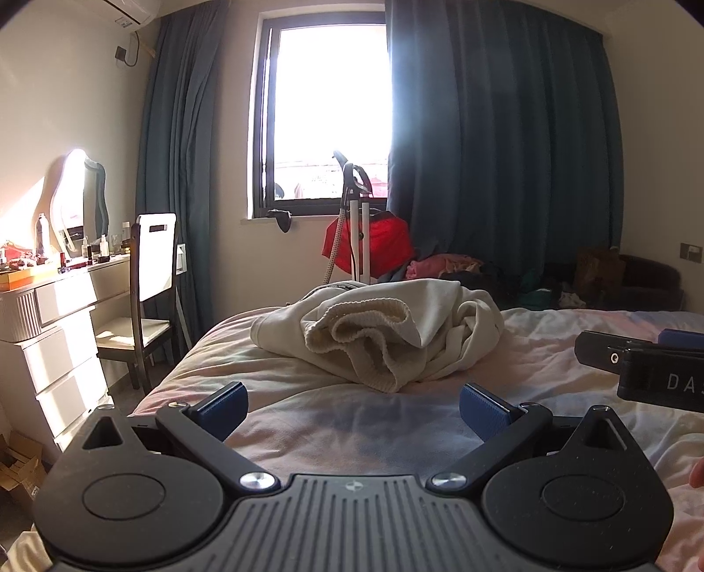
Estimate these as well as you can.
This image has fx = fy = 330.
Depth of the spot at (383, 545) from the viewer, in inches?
It's roughly 1.7 in from the lens.
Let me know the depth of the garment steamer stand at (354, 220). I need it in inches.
Close to 49.0 in.
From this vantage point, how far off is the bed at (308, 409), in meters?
0.381 m from the camera.
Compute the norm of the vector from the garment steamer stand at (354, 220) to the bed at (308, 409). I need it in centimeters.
The distance is about 97.5 cm.
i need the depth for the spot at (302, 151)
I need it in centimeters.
The camera is 183.4 cm from the spot at (302, 151).
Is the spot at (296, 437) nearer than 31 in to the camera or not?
Yes
